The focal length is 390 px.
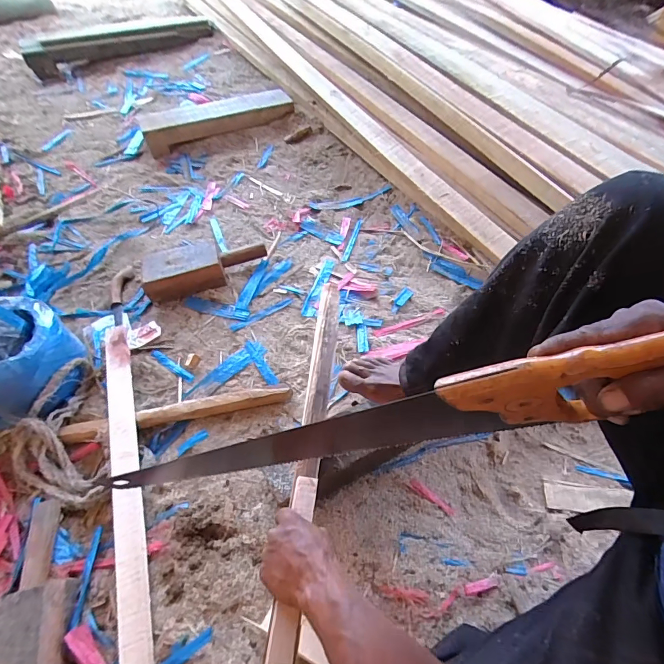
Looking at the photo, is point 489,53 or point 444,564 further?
point 489,53

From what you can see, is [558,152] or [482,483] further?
[558,152]

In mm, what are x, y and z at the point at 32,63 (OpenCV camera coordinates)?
(-1268, -1152, 1779)

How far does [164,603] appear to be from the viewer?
60.4 cm

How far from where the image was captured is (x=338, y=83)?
4.552 ft

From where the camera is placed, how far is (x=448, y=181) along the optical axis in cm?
104.5

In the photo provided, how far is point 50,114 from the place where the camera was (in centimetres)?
160.2

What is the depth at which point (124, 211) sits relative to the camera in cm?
122.2

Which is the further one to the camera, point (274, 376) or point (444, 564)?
point (274, 376)

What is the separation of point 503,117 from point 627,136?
393 mm

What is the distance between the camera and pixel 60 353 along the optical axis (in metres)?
0.81

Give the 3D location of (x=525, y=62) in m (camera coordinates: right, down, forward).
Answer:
(0.719, -1.000, 1.354)

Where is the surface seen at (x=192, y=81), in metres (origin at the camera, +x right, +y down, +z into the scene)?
(-0.596, -1.094, 1.743)

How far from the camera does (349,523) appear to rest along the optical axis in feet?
2.11

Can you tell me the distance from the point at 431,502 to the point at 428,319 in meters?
0.41

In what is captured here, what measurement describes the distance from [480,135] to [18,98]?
182.9cm

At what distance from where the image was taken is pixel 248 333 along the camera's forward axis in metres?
0.90

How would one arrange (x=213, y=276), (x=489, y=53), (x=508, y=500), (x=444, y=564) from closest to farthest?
(x=444, y=564) < (x=508, y=500) < (x=213, y=276) < (x=489, y=53)

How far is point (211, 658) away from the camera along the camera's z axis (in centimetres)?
54.9

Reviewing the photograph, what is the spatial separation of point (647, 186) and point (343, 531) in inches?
23.90

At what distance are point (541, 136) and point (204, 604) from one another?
1292 millimetres

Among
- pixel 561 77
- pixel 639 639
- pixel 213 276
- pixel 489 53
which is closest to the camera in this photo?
pixel 639 639

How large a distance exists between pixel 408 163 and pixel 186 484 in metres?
0.98
